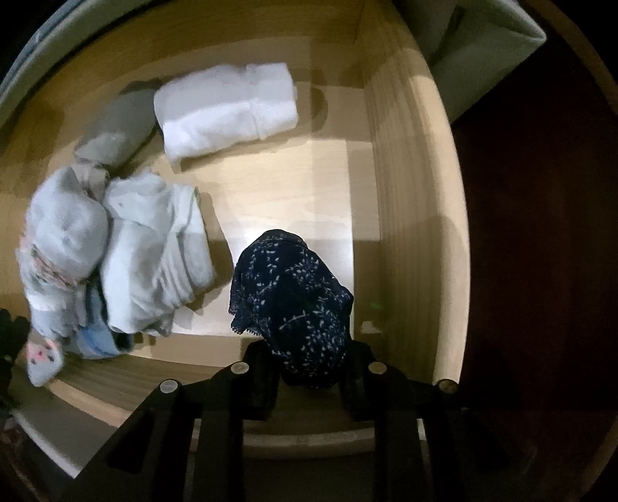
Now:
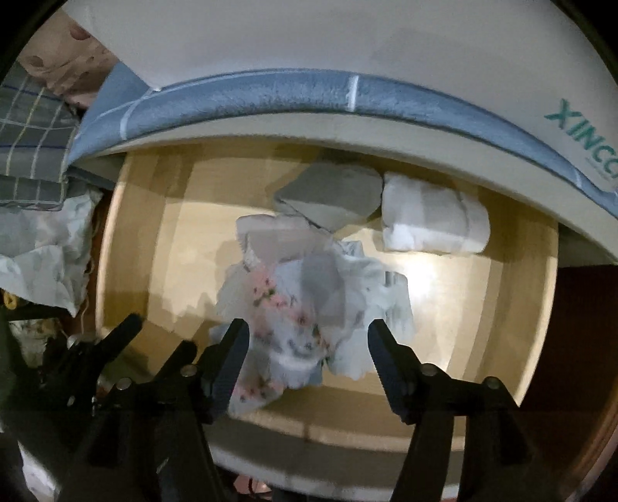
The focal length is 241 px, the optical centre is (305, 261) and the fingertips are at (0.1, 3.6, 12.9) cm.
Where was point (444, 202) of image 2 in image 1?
[211, 76]
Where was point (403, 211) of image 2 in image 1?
[167, 106]
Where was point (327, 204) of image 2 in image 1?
[96, 136]
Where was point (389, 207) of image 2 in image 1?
[157, 112]
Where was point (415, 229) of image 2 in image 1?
[183, 120]
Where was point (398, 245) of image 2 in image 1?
[175, 149]
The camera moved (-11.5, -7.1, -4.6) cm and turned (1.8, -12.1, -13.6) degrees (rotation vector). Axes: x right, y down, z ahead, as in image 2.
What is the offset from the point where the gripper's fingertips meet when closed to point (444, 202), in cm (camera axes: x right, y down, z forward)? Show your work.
In image 1: (211, 76)
Lens distortion: too large to triangulate
Depth by eye ≈ 16.8 cm
Right of the camera ≈ 11.3 cm
Down from the camera ≈ -4.7 cm
Offset = (right, down, depth) − fingertips = (11.3, -4.7, 16.8) − (0.1, 3.6, 12.9) = (11.2, -8.3, 3.9) cm
Between the fingers? no
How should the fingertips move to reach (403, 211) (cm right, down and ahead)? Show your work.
In image 1: (167, 106)
Lens distortion: too large to triangulate
Depth by eye ≈ 17.4 cm
Right of the camera ≈ 7.6 cm
Down from the camera ≈ -3.9 cm
Offset = (right, down, depth) − fingertips = (7.6, -3.9, 17.4) − (0.1, 3.6, 12.9) = (7.5, -7.5, 4.5) cm
Between the fingers? no
